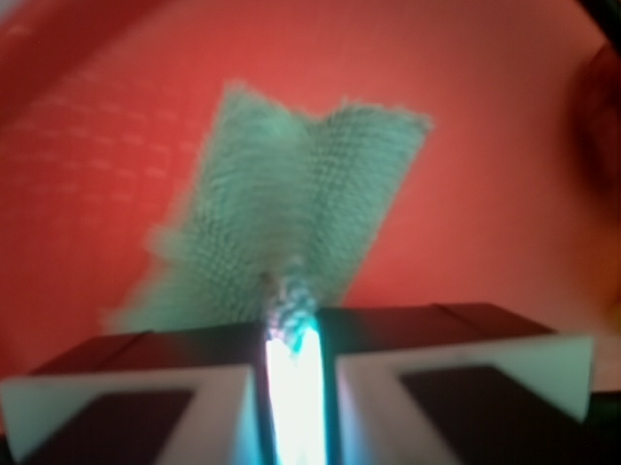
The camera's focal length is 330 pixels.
What is the depth value of the spot at pixel (41,69) (millimetres)? A rough figure will do. Use a full sentence.
The distance between the camera and the spot at pixel (41,69) comes out to 80mm.

From the camera, how far is the spot at pixel (490,184) (millimetres)? A rough figure will do. Use a full sentence.
The depth of the spot at pixel (490,184) is 97mm.

I'd like the distance from the camera to the spot at pixel (81,322). (in millimetres) A rough figure will do. Use a full sentence.
From the viewpoint of this photo, the spot at pixel (81,322) is 86mm away.

How far back from the lens is the spot at pixel (405,142) (millimetres)? A rough figure will do. Use a full sentence.
In camera coordinates, the spot at pixel (405,142) has a depth of 93mm.

Guess how far the spot at pixel (454,200) is from the lens. (in millimetres) A rough figure will do. Use a full sentence.
The spot at pixel (454,200) lies at roughly 96mm from the camera.

I want to know how far the spot at pixel (290,139) is from the camera. (in millimetres) A rough figure will do. Use a full sentence.
The depth of the spot at pixel (290,139) is 86mm.

Say the depth of the spot at pixel (203,229). (in millimetres) A rough figure will do. Use a full sentence.
The camera is separated from the spot at pixel (203,229) by 84mm.

